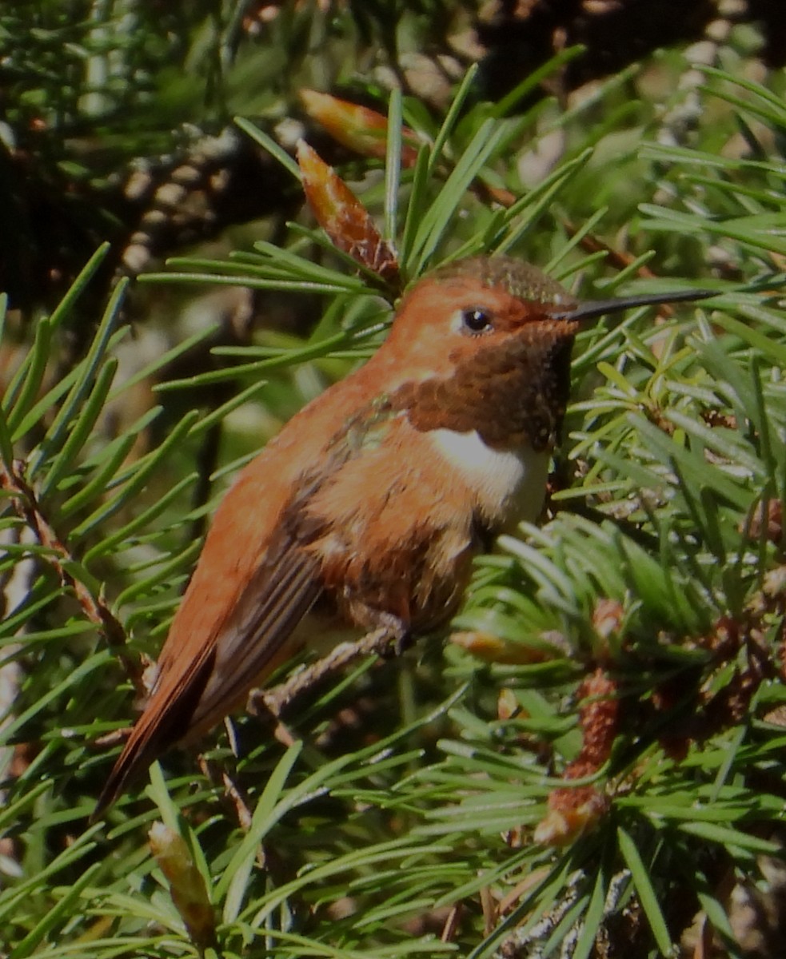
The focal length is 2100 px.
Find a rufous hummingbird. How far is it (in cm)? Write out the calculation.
Location: (374, 491)
Opposite edges: (96, 812), (566, 294)
Size in pixels = √((566 - 96)² + (812 - 294)²) = 699 px
True size ≈ 7.0 cm
Depth = focal length · true size / size in pixels = 2100 · 7.0 / 699 = 21.0 cm
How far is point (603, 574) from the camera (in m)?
0.147
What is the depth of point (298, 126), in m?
0.256
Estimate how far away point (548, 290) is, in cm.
20.3
